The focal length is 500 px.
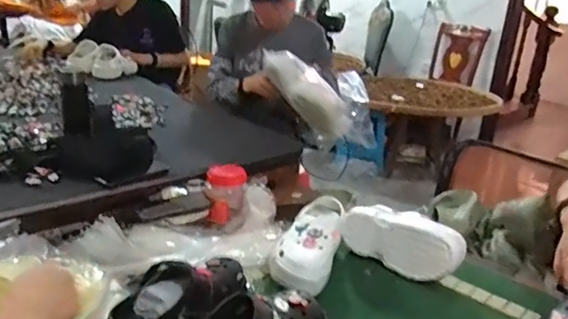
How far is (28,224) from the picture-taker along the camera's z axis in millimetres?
916

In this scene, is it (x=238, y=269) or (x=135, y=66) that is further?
(x=135, y=66)

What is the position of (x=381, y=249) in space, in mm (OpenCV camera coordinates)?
(187, 172, 962)

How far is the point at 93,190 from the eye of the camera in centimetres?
101.3

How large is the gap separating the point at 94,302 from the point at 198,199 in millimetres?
356

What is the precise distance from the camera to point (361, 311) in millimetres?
861

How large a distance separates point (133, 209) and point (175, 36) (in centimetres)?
125.3

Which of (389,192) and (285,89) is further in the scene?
(389,192)

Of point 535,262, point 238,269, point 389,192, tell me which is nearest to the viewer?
point 238,269

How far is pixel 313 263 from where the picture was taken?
2.893ft

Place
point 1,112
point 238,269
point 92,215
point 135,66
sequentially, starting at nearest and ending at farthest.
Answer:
point 238,269
point 92,215
point 1,112
point 135,66

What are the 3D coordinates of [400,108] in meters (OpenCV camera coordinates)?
(0.645, -0.285, 2.797)

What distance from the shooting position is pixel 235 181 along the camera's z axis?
107.9 centimetres

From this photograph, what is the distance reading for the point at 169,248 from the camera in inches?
39.01

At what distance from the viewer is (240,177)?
1081mm

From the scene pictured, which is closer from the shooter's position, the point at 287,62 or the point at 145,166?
the point at 145,166

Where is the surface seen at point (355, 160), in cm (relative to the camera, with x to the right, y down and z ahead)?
(41.9, 0.8, 295.6)

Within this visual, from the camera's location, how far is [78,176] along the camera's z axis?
1077 mm

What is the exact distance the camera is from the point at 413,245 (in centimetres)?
92.3

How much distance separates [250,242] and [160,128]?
59.4cm

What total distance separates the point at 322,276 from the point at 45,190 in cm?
57.8

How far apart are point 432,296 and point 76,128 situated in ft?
2.802

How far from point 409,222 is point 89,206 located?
2.079 ft
